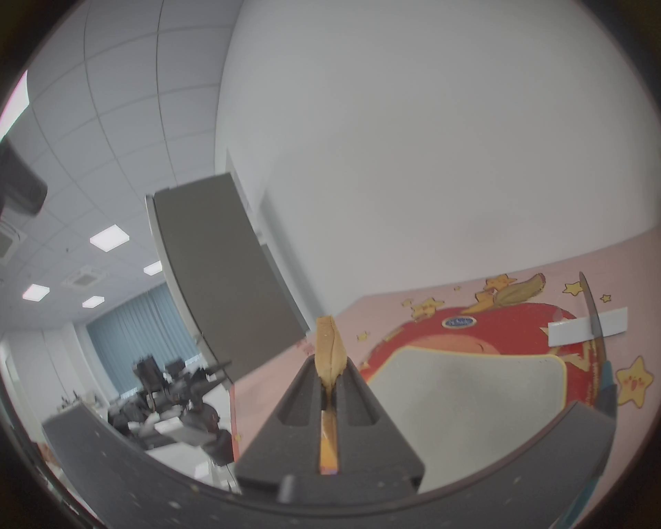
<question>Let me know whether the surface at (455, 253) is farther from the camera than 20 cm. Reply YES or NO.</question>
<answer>YES</answer>
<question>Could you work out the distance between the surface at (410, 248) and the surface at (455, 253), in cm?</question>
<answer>12.8</answer>
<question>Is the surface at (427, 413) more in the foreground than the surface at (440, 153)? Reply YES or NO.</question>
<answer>YES</answer>
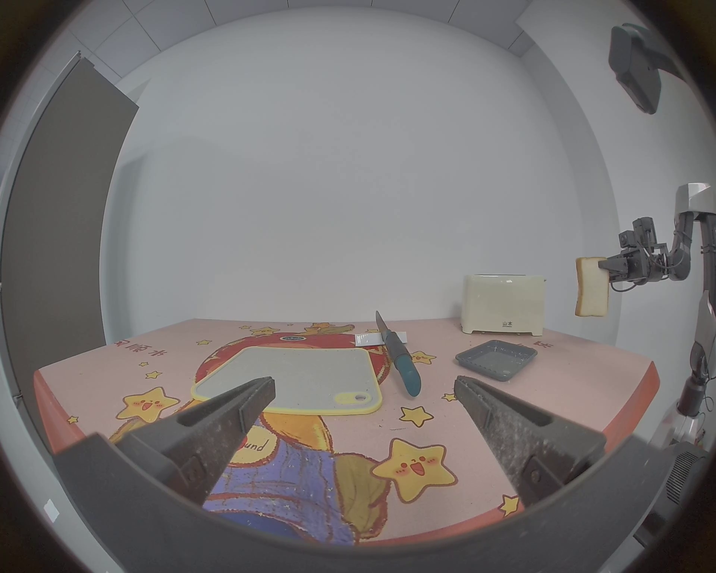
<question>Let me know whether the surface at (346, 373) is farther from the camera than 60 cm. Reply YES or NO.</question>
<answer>NO</answer>
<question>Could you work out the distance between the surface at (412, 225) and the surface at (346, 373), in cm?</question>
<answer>54.4</answer>
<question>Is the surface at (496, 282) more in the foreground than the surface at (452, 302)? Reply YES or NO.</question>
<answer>YES</answer>
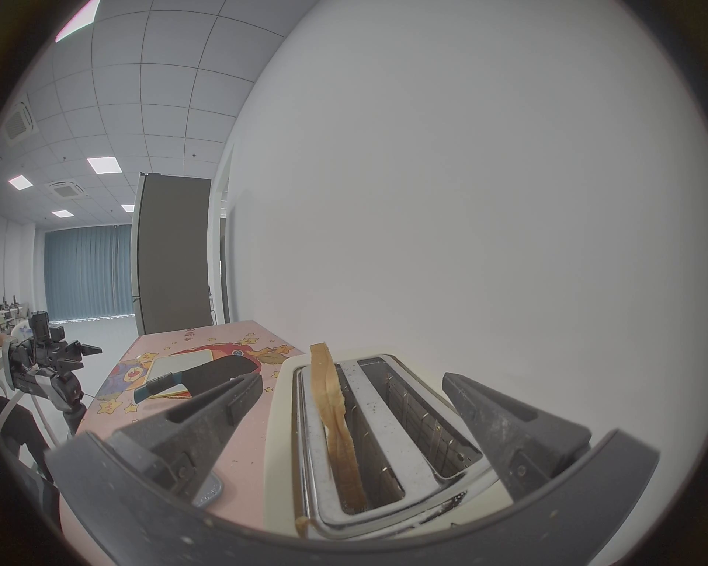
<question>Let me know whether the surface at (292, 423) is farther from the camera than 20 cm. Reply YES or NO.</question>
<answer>NO</answer>
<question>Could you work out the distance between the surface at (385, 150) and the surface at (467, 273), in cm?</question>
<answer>26.3</answer>
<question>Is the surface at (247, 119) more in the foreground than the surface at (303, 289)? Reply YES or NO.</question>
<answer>NO</answer>
